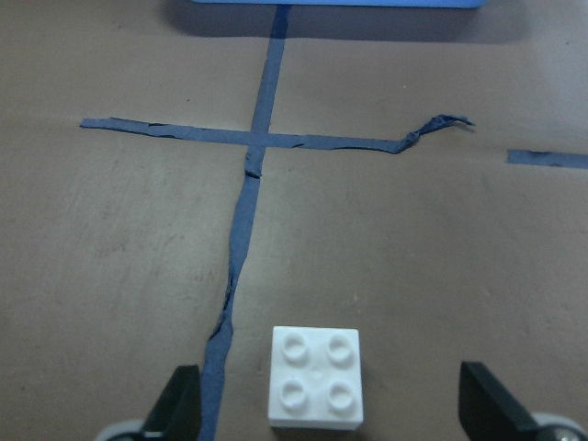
depth diff the surface at (87, 63) - the surface at (370, 391) ... 10.8 cm.
the surface at (76, 240) camera depth ... 20.3 cm.
farther one between the surface at (414, 19) and the surface at (341, 226) ... The surface at (414, 19).
the surface at (269, 109) distance from lens ... 25.1 cm.
3D dist the surface at (87, 63) to the surface at (414, 19) ... 22.1 cm.
the surface at (20, 64) z-depth ... 27.4 cm.
